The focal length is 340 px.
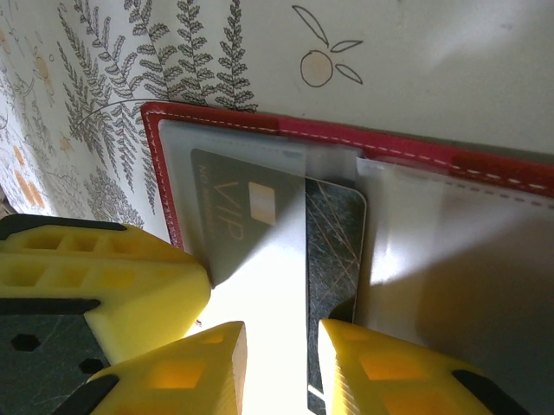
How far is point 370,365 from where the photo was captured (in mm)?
70

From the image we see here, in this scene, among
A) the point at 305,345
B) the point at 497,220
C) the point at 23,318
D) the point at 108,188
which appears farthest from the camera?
the point at 108,188

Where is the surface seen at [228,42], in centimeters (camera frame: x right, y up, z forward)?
(-1.3, 4.3, 8.8)

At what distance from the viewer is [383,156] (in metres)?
0.070

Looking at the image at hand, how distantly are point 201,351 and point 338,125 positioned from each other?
0.058 meters

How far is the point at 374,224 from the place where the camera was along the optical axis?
0.074 m

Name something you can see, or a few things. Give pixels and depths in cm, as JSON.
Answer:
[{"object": "VIP card", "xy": [242, 207], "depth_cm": 9.7}, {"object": "dark card", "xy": [336, 241], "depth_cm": 8.1}]

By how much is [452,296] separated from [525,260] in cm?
1.6

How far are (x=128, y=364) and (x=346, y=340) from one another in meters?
0.046

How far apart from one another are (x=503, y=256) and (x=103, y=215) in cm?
21.6

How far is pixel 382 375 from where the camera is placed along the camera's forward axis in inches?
2.72

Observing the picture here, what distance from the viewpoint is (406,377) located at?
67mm

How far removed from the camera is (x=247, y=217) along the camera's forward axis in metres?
0.098

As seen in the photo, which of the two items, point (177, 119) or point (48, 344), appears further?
point (177, 119)

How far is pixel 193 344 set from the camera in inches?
2.97

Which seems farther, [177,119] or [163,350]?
[177,119]

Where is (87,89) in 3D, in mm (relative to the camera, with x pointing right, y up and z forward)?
(-89, 55, 156)

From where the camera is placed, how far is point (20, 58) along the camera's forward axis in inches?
7.88
